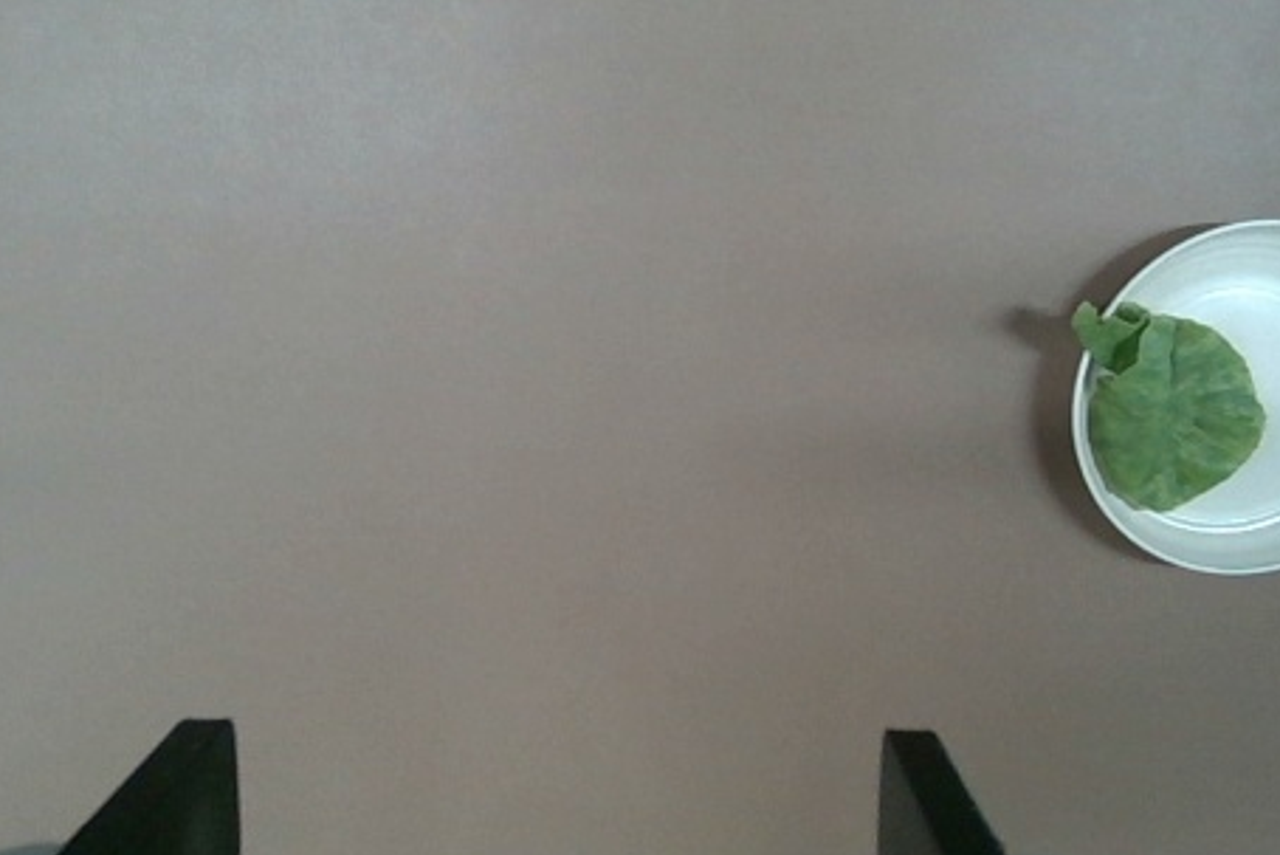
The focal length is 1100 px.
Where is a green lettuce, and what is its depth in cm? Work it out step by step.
Position in the image: (1174, 402)
Edge pixels: (1161, 317), (1187, 502)
Apparent size = √((1187 - 1161)² + (502 - 317)²) = 187 px
Physical size ≈ 10.9 cm
Distance from the camera = focal length × physical size / apparent size = 1100 × 10.9 / 187 = 64.1 cm
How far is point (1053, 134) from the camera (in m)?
0.59
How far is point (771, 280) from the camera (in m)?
0.61
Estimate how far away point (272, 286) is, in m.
0.61
